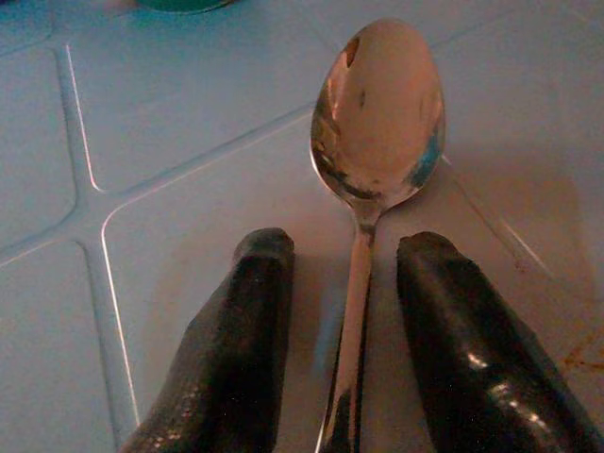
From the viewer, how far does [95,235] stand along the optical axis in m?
0.114

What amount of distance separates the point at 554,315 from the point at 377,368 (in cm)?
4.9

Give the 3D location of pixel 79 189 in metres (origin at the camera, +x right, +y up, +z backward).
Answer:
(-0.072, 0.011, -0.124)

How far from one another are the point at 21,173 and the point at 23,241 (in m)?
0.029

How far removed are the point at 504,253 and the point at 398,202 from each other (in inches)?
1.28

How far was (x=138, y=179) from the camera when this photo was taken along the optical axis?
125 millimetres

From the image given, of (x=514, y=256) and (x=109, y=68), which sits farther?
(x=109, y=68)

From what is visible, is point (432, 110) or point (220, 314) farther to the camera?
point (432, 110)

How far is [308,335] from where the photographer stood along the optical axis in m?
0.092

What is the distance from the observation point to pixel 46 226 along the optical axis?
0.117 metres

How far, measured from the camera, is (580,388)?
86 mm

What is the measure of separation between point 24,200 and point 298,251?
3.58 inches

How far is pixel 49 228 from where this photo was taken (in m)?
0.116

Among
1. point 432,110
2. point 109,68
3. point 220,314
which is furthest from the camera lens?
point 109,68

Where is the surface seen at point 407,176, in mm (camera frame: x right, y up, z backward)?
(32, 14, -115)

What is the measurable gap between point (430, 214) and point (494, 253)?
2.0cm

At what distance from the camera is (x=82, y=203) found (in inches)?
4.76

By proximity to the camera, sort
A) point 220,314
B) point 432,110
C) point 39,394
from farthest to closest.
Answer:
point 432,110, point 39,394, point 220,314

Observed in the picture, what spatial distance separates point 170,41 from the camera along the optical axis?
0.544 feet

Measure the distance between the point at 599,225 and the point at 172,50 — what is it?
0.550 ft

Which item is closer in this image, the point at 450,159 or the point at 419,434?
the point at 419,434

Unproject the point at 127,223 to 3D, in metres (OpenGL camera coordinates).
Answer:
(-0.053, 0.000, -0.116)

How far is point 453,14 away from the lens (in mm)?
162
